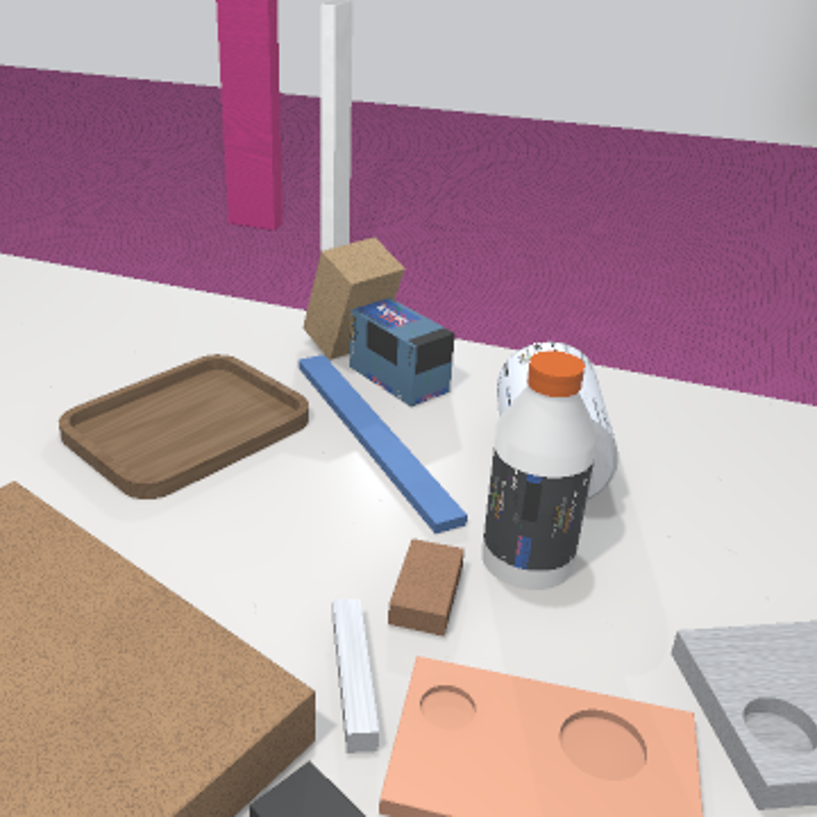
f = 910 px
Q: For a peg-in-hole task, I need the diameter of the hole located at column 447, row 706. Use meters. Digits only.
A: 0.028
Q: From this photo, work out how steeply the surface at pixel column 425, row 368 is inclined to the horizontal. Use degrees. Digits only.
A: 90
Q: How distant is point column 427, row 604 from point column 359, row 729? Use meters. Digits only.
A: 0.093
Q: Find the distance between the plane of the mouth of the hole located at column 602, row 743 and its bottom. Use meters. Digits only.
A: 0.006
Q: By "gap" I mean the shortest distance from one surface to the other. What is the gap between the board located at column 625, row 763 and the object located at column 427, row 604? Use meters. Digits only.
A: 0.028
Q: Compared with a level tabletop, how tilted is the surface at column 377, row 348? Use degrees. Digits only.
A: 90
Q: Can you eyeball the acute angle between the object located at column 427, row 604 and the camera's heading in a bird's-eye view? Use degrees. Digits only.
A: 11
